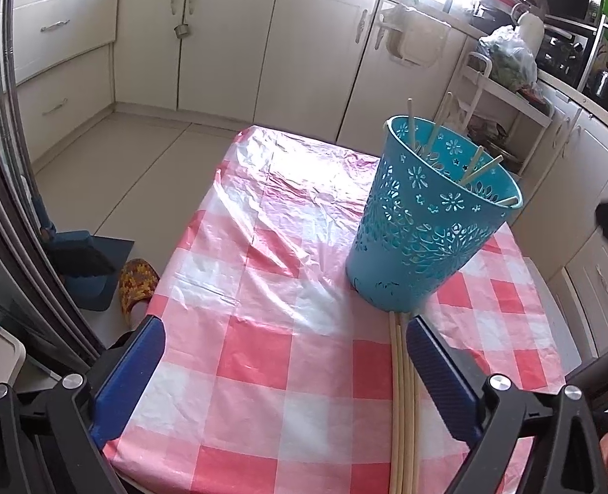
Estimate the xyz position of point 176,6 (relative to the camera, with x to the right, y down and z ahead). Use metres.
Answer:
(-0.490, -0.952, 0.836)

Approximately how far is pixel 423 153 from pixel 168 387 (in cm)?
30.7

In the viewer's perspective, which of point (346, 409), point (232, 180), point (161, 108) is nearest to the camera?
point (346, 409)

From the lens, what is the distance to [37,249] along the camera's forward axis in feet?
0.96

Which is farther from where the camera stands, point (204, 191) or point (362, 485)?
point (204, 191)

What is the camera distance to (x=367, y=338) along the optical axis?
26.6 centimetres

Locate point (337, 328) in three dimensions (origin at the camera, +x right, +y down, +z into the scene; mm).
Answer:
(31, 73, 267)

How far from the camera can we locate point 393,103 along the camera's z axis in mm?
1078

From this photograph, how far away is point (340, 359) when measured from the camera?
24.6 centimetres

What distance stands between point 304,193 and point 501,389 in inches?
13.57

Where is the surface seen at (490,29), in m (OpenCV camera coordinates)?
(0.960, -1.055, 0.989)

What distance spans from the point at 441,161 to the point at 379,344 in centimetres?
19.2

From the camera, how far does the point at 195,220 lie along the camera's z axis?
0.994 ft

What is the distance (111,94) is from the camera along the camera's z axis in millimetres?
1111

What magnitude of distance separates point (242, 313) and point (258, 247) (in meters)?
0.08

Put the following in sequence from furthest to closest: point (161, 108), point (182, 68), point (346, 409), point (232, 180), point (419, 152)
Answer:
1. point (161, 108)
2. point (182, 68)
3. point (232, 180)
4. point (419, 152)
5. point (346, 409)

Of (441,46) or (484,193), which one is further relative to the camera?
(441,46)

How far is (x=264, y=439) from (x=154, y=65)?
1402 millimetres

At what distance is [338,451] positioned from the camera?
0.614 ft

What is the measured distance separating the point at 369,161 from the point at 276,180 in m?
0.18

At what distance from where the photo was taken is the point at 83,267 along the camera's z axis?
0.51 meters

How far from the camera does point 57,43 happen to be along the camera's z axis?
1.970ft

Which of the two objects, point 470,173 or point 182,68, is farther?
point 182,68
